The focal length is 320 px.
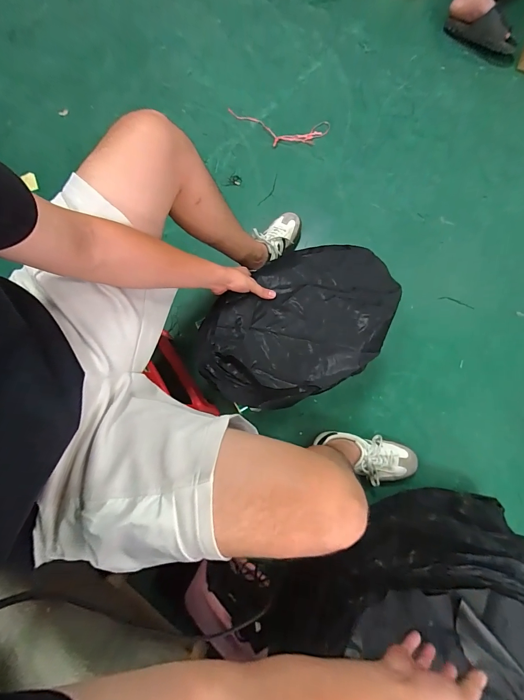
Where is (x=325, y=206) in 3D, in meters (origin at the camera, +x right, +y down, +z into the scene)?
(0.213, -0.483, 0.994)

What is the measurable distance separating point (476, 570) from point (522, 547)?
0.144m

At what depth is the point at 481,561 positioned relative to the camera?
512mm

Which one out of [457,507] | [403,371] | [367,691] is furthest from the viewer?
[403,371]

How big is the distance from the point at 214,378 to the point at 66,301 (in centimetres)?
30.7

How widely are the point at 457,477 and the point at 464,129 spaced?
3.603 feet

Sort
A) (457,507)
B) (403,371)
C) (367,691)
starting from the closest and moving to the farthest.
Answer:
(367,691), (457,507), (403,371)

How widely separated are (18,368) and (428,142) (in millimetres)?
1262

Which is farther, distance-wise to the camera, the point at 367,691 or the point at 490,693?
the point at 490,693

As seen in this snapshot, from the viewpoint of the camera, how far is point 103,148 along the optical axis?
1.597 ft

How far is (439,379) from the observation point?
88.4 cm

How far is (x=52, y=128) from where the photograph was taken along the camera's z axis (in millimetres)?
1208

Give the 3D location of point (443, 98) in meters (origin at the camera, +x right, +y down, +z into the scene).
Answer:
(0.646, -0.901, 1.002)

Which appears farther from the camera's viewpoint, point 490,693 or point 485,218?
point 485,218

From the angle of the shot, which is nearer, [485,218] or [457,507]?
[457,507]

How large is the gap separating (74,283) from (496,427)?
1.030 m

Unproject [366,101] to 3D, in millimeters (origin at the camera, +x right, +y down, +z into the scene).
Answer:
(373, -896, 1029)

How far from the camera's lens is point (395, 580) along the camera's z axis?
55.4 cm

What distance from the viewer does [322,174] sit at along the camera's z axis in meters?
1.008

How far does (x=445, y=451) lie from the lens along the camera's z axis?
84.9 centimetres

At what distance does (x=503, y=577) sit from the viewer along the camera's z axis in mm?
495

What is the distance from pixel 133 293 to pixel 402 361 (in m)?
0.724

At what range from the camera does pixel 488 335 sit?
0.875m
